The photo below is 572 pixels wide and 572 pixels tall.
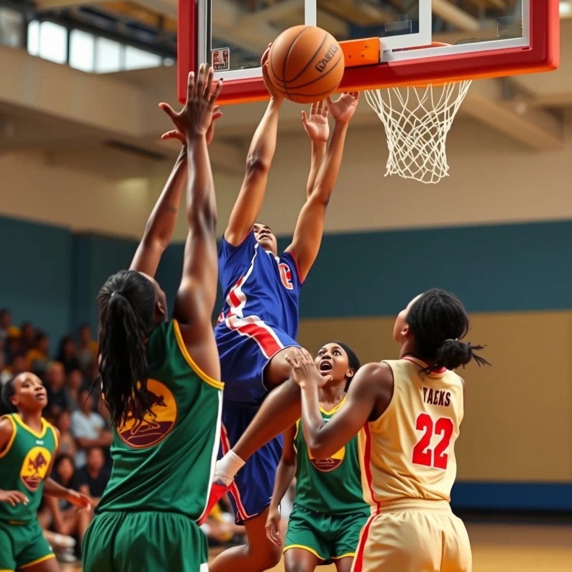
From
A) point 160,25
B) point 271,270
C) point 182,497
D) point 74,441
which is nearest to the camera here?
point 182,497

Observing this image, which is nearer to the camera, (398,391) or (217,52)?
(398,391)

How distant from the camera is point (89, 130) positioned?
11656 mm

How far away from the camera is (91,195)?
47.6 ft

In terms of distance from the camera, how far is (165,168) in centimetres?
1512

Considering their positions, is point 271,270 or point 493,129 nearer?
point 271,270

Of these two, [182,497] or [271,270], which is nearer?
[182,497]

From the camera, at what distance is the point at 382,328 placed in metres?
13.6

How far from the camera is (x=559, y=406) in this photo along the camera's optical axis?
12.7 m

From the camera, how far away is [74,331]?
1423 cm

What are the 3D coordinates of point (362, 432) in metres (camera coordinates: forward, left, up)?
(3.23, -0.24, -0.46)

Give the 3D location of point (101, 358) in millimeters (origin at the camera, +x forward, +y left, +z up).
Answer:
(2801, 499, -197)

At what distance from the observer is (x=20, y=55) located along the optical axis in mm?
10320

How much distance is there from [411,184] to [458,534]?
10.6 m

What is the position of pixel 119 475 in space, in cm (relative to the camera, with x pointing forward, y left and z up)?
(278, 45, -51)

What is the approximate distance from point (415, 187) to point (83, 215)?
4.60 m

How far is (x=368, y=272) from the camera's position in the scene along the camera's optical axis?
45.6ft

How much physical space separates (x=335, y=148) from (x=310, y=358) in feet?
4.94

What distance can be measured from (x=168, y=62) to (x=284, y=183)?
232 centimetres

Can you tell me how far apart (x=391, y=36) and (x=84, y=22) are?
796cm

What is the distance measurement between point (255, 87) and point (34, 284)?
9.19 m

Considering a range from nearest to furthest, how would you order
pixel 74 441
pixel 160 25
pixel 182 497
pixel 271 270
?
pixel 182 497 → pixel 271 270 → pixel 74 441 → pixel 160 25

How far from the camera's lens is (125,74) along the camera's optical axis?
38.8ft
